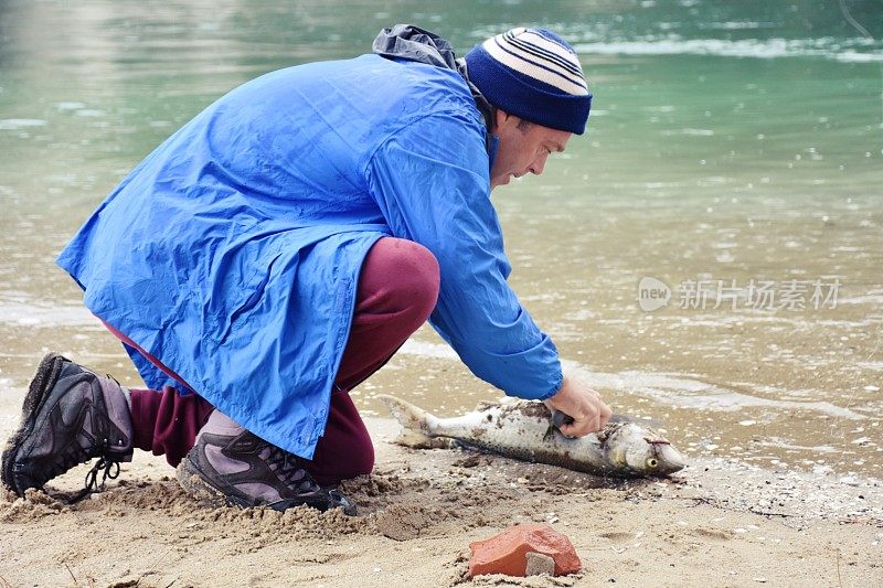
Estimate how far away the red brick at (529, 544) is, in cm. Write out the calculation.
Endpoints: (468, 557), (579, 557)
True span ≈ 25.8 cm
Apparent span = 579 - 468 = 111 px
Focal length ≈ 2330 px
Depth = focal length * true span / apparent span = 2330 * 25.8 / 111 = 541.6 cm
